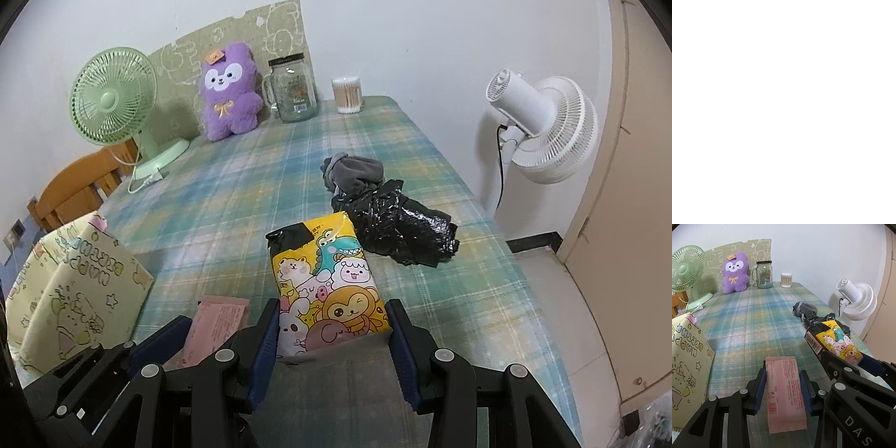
[request] Give me the depth of the flat pink packet @ (784,389). Use millimeters.
[reply] 102 millimetres, roughly.
[request] Give me the depth of the purple plush @ (734,273). Use millimeters.
[reply] 396 millimetres, roughly.
[request] Give me the depth of the plaid tablecloth @ (750,327). Use millimeters.
[reply] 238 millimetres, roughly.
